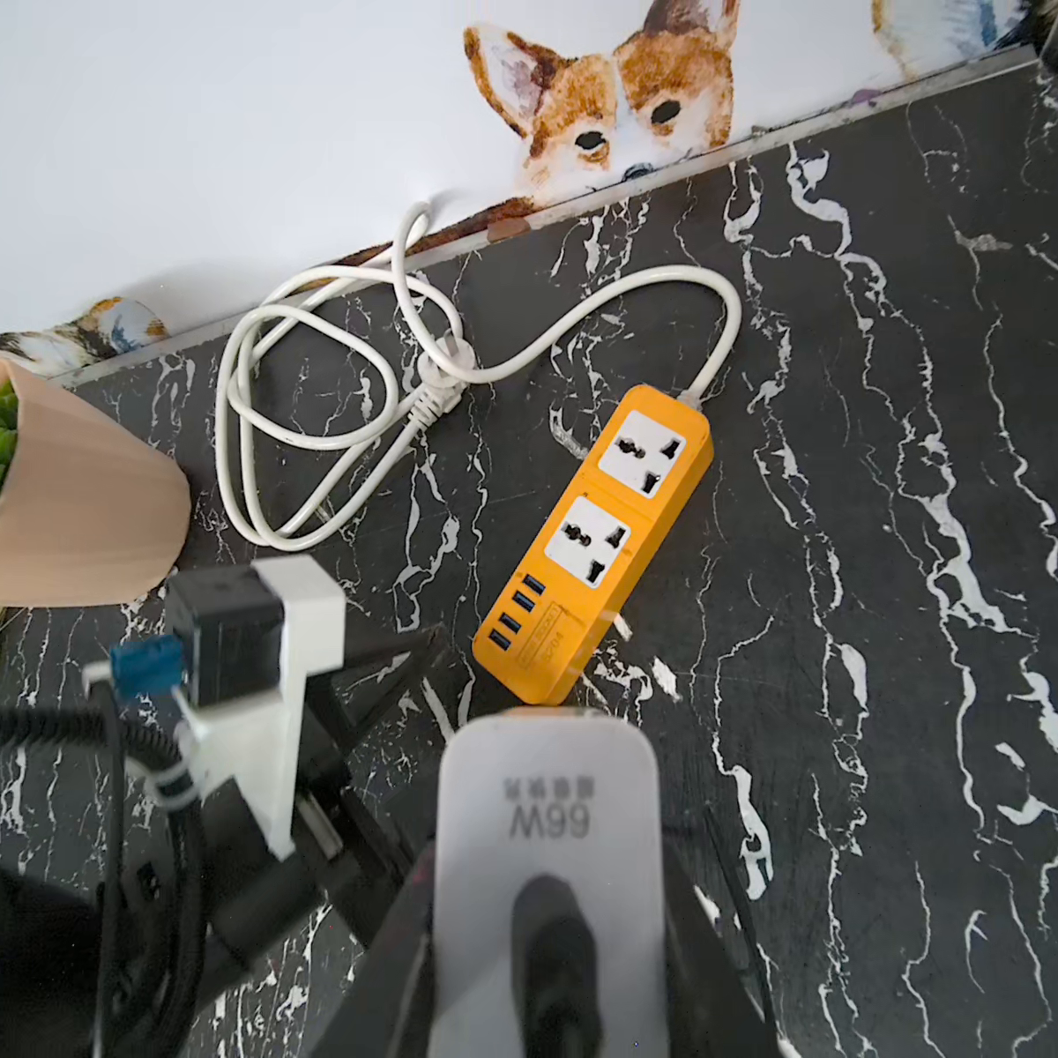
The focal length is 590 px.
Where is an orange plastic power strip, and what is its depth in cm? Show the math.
Location: (631, 487)
Edge pixels: (507, 687), (682, 404)
Apparent span = √((682 - 507)² + (687 - 404)²) = 333 px
True span ≈ 15.9 cm
Depth = focal length · true span / apparent span = 590 · 15.9 / 333 = 28.2 cm
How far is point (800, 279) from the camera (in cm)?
32.9
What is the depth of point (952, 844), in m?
0.25
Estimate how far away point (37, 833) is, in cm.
40.5
